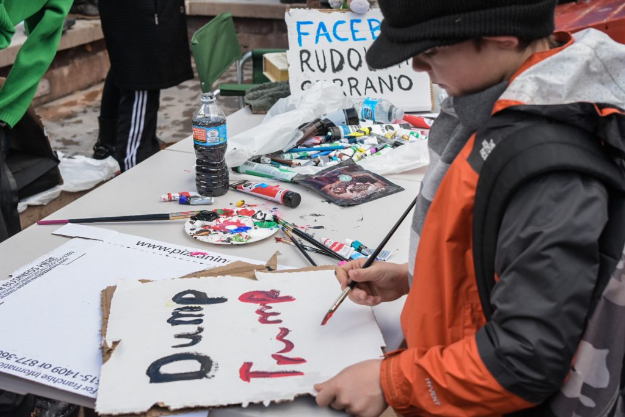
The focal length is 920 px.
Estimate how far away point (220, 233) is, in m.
1.55
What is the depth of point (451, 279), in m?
1.15
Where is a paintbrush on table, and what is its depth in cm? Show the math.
Position in the image: (135, 217)
Endpoints: (36, 223), (216, 213)
Size in pixels = √((216 - 36)² + (223 - 213)²) = 180 px
Actual size ≈ 31.3 cm
Distance = focal length × actual size / size in pixels = 920 × 31.3 / 180 = 160.0 cm
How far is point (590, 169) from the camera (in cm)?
106.7
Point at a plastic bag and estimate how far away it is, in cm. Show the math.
Position in the image: (284, 123)
Endpoints: (226, 161), (339, 87)
Size in pixels = √((339 - 226)² + (161 - 87)²) = 135 px
Actual size ≈ 28.2 cm
Distance = focal length × actual size / size in pixels = 920 × 28.2 / 135 = 192.2 cm
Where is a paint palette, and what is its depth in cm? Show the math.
Position in the image: (232, 226)
Endpoints: (184, 230), (277, 224)
Size in pixels = √((277 - 184)² + (230 - 224)²) = 93 px
Actual size ≈ 15.8 cm
Distance = focal length × actual size / size in pixels = 920 × 15.8 / 93 = 156.3 cm
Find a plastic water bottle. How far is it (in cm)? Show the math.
Position in the image: (210, 148)
Endpoints: (207, 93), (212, 196)
Size in pixels = √((212 - 207)² + (196 - 93)²) = 103 px
Actual size ≈ 19.1 cm
Distance = focal length × actual size / size in pixels = 920 × 19.1 / 103 = 170.6 cm
